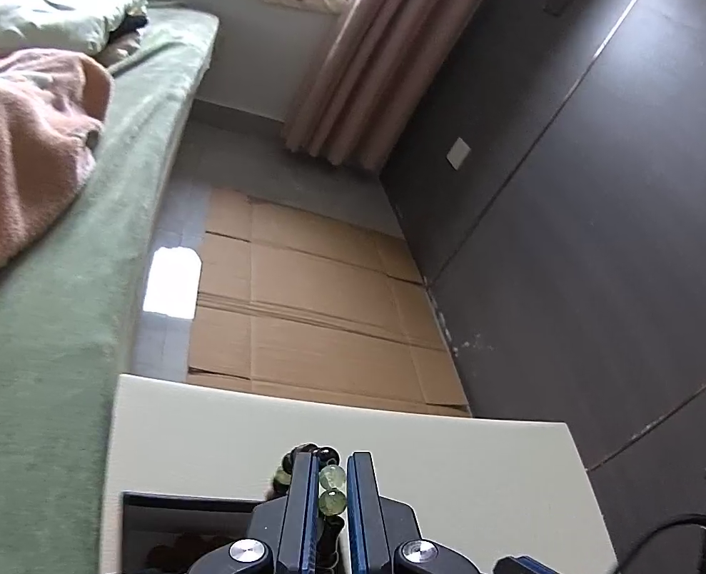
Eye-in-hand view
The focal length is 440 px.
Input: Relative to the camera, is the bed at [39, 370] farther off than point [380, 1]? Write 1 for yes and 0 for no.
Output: 0
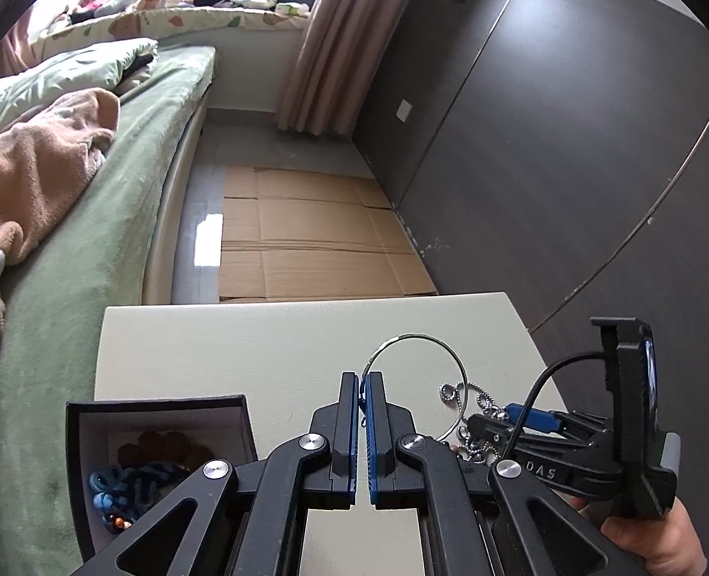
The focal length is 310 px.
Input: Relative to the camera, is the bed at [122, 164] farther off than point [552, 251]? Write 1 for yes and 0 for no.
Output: 0
